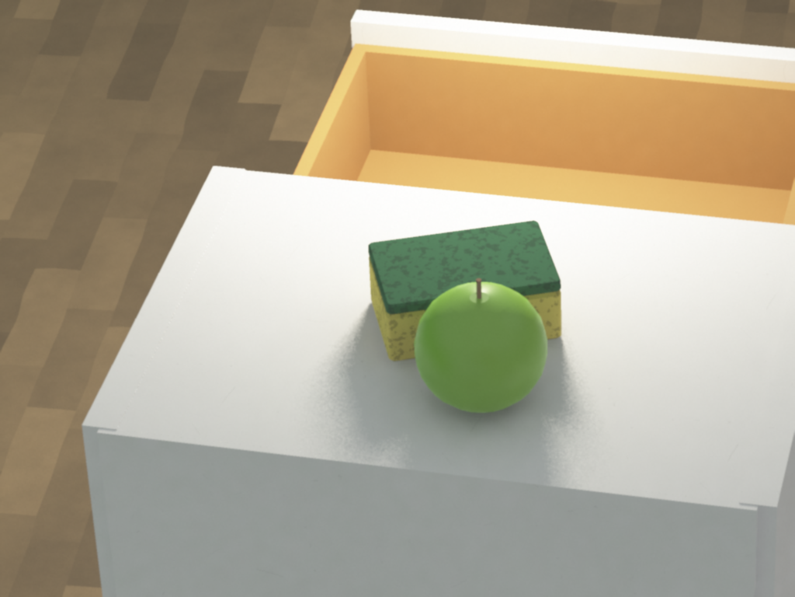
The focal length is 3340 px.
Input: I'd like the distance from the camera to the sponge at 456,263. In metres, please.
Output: That's 1.63 metres.
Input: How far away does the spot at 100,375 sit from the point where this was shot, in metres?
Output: I'd say 2.54 metres.
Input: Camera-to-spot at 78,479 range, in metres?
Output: Depth: 2.44 metres.
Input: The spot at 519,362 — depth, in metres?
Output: Estimated at 1.56 metres.
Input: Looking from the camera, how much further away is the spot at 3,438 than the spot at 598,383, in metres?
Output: It's 0.88 metres deeper.
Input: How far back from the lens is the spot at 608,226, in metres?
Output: It's roughly 1.71 metres from the lens.
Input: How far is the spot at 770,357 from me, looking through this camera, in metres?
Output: Around 1.62 metres.
